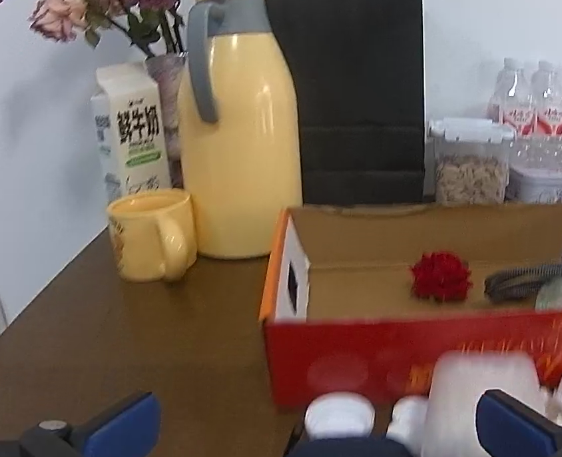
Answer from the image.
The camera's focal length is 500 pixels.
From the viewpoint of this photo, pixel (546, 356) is 280 mm away.
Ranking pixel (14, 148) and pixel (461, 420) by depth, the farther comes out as pixel (14, 148).
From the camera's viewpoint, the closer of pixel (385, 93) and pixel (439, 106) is pixel (385, 93).
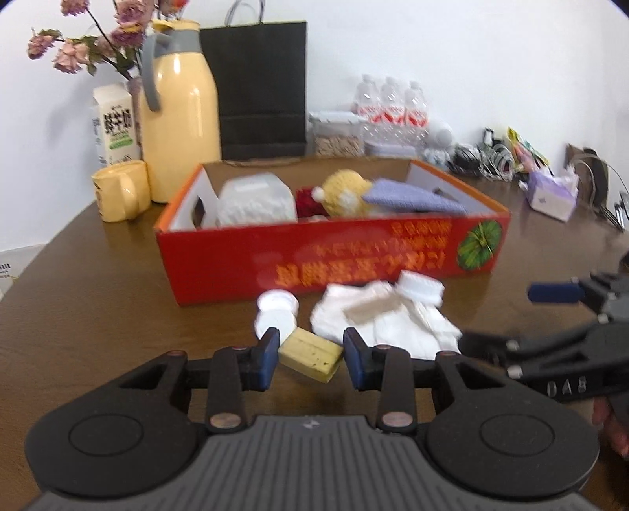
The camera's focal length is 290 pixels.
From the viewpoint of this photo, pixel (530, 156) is 693 mm away.
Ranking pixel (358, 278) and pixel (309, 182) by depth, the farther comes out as pixel (309, 182).
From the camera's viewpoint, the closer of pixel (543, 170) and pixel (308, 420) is pixel (308, 420).
